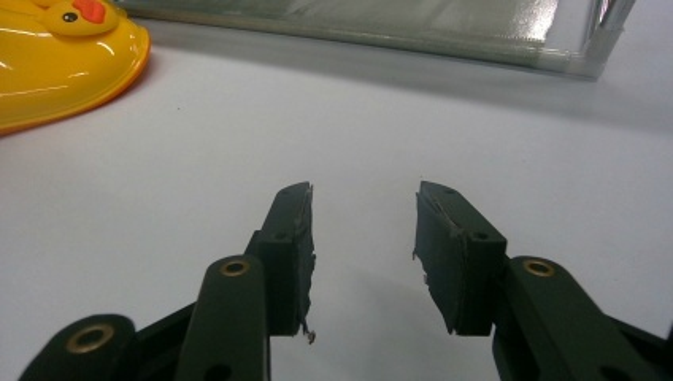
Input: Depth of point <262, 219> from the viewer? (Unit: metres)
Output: around 0.164 m
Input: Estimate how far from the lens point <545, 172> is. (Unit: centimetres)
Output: around 15.9 cm
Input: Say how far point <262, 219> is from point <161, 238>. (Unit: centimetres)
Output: around 5.0 cm
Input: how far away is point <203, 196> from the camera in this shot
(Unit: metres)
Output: around 0.180 m
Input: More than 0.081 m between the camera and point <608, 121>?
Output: yes
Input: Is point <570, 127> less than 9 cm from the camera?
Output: no
